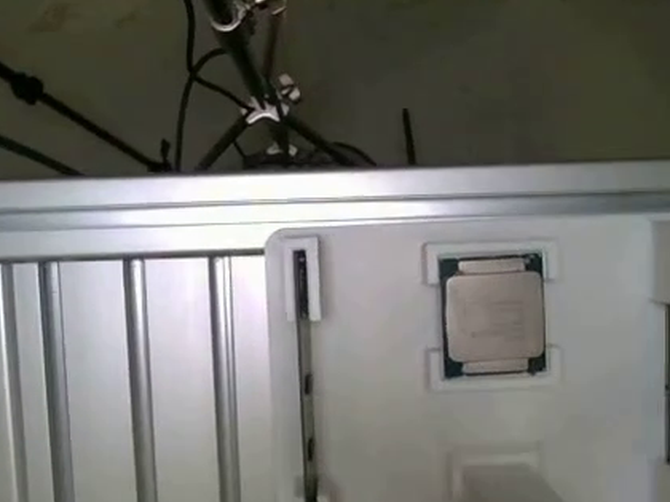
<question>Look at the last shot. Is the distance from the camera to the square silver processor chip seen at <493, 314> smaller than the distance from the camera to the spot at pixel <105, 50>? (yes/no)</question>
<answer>yes</answer>
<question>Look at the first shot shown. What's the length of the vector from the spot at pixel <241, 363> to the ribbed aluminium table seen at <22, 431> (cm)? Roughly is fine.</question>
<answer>11 centimetres</answer>
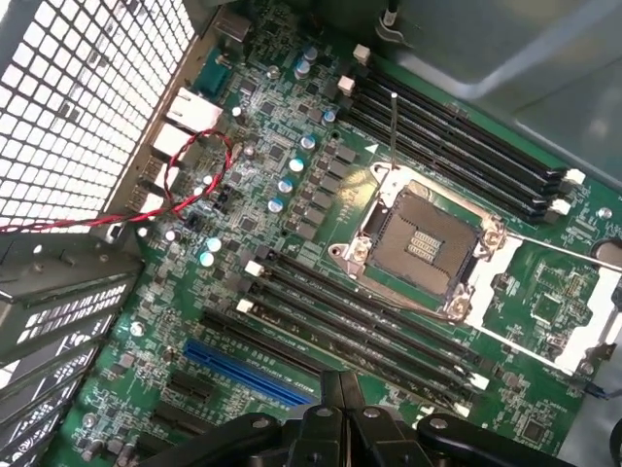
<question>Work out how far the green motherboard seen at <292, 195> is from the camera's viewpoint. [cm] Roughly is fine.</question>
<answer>23 centimetres</answer>
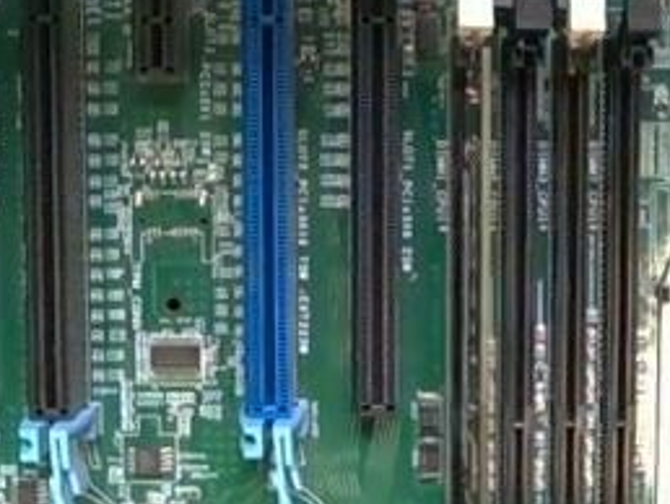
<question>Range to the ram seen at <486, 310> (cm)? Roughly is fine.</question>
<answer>21 centimetres</answer>
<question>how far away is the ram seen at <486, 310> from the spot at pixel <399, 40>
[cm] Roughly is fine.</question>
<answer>6 centimetres</answer>
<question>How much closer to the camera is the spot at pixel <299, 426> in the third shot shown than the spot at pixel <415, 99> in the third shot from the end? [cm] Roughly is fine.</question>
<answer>92 centimetres</answer>
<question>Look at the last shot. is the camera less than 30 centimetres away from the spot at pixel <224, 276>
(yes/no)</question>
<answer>yes</answer>
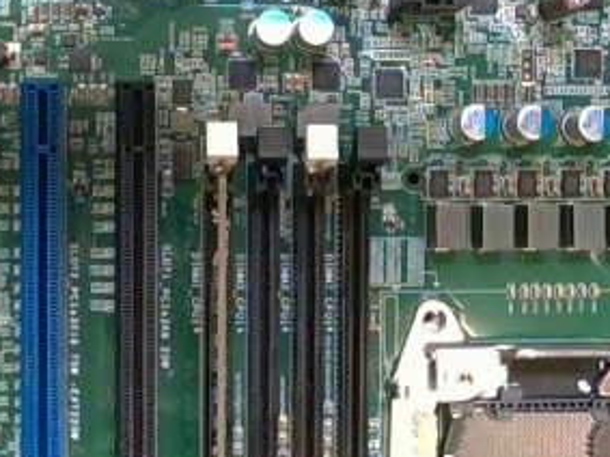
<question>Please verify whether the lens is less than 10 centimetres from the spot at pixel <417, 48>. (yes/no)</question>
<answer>no</answer>
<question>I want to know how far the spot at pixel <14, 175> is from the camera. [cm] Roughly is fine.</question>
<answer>19 centimetres</answer>
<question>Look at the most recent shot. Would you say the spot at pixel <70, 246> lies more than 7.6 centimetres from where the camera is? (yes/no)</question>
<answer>yes</answer>
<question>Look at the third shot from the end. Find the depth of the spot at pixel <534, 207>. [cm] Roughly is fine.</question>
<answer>24 centimetres</answer>
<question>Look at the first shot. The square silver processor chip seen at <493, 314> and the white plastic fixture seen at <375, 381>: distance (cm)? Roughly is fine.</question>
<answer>6 centimetres</answer>
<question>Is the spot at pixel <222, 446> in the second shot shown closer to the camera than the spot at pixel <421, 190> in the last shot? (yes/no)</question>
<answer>yes</answer>
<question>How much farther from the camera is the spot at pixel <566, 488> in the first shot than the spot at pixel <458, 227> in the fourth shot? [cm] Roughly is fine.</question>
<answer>8 centimetres</answer>
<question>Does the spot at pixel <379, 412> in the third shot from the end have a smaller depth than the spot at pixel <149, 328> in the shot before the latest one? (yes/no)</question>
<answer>yes</answer>
